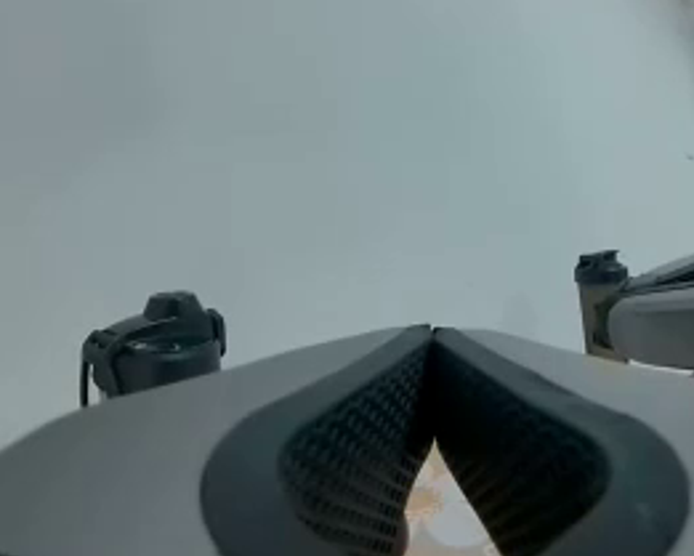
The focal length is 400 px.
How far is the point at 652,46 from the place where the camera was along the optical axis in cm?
116.1

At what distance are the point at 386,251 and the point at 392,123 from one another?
21.6cm

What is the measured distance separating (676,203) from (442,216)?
1115 millimetres

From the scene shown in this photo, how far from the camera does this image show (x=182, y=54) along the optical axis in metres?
0.501

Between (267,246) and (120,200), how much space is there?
0.642 ft

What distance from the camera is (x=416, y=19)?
0.655 metres

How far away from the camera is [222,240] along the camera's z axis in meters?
0.548

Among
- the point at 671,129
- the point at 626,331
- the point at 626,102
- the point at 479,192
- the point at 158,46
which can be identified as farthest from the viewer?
the point at 671,129

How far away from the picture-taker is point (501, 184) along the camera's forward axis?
0.758 m

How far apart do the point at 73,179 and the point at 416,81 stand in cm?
56.0

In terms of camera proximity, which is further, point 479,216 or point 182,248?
point 479,216

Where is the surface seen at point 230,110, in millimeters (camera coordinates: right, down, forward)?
(-173, -222, 536)

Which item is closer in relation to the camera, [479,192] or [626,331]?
[626,331]

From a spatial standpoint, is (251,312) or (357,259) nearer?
(251,312)

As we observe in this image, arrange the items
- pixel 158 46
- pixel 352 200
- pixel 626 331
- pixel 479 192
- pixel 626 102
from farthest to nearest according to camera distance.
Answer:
1. pixel 626 102
2. pixel 479 192
3. pixel 352 200
4. pixel 158 46
5. pixel 626 331

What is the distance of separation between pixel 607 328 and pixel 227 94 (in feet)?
1.812

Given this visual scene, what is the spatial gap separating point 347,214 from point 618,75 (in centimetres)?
110.2

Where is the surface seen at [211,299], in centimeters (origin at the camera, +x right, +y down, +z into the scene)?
(-17.3, 3.2, 54.6)

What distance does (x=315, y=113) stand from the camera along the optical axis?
0.588 meters

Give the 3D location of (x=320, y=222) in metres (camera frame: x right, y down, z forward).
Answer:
(-0.040, -0.080, 0.602)

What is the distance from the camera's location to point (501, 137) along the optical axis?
757 millimetres

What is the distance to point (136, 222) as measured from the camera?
1.651ft

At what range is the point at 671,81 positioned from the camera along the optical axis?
1226 millimetres
